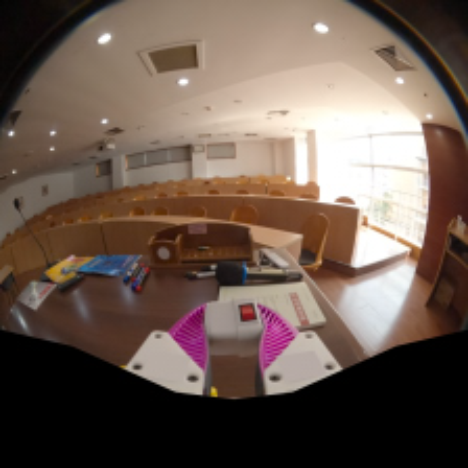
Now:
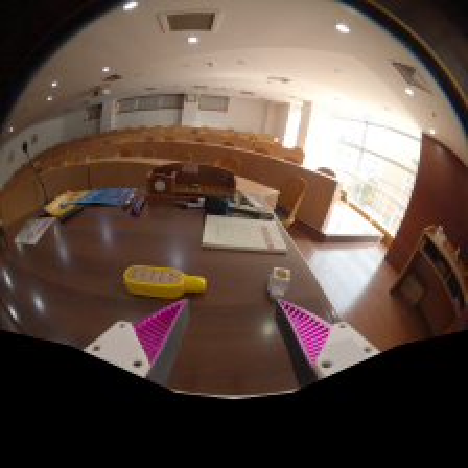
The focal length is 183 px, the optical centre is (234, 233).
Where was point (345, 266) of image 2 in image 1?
[380, 295]
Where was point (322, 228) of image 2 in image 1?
[351, 262]
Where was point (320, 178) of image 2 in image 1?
[341, 209]
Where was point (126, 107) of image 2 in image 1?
[135, 163]
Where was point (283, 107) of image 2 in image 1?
[288, 143]
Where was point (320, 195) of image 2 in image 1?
[344, 227]
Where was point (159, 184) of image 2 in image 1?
[163, 252]
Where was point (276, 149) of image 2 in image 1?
[291, 188]
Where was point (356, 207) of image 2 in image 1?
[379, 229]
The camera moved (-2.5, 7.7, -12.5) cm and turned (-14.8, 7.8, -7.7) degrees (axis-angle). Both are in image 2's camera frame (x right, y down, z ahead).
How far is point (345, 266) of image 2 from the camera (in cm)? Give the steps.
Match in image 1: (380, 295)
Lens distortion: too large to triangulate
Depth ≈ 210.3 cm
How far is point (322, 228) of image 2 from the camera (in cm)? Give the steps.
Match in image 1: (351, 262)
Lens distortion: too large to triangulate
Depth ≈ 250.8 cm
